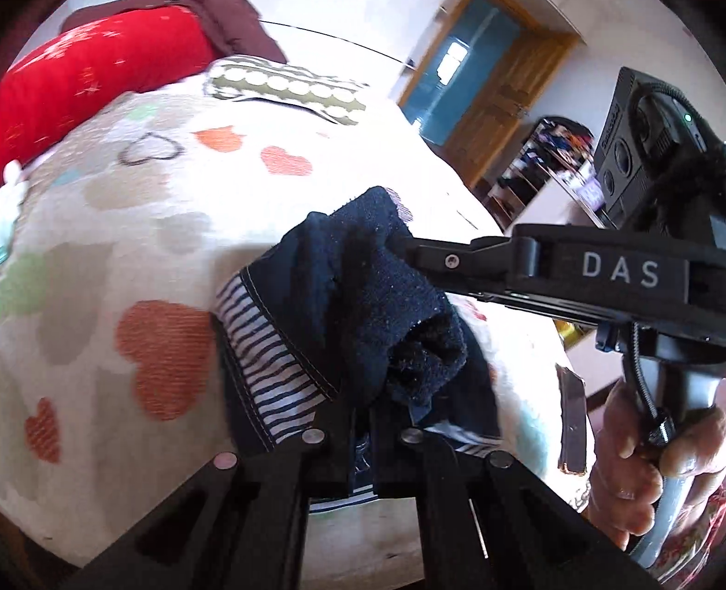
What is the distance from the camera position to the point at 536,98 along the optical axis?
165.7 centimetres

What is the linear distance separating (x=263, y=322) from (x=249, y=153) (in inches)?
12.62

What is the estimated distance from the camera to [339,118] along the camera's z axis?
56.9cm

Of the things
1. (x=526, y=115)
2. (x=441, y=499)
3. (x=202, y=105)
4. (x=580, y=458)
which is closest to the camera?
(x=441, y=499)

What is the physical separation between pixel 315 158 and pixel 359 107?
26.5 centimetres

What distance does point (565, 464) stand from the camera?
240 millimetres

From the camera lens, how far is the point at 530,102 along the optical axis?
5.660ft

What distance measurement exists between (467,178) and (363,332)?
2841 millimetres

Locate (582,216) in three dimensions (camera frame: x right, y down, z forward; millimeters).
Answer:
(1292, -473, 1261)

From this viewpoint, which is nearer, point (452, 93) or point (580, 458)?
point (580, 458)

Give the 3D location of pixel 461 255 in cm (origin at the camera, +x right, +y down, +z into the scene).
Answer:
(3.5, -1.4, 9.7)

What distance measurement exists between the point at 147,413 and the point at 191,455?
0.040 meters

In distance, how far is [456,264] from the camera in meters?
0.099

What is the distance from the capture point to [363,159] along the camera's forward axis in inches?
18.76

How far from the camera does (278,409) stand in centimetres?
13.2

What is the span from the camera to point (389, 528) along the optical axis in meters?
0.151

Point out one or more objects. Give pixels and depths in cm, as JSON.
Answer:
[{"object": "quilt", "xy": [147, 224], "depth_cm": 21.4}]
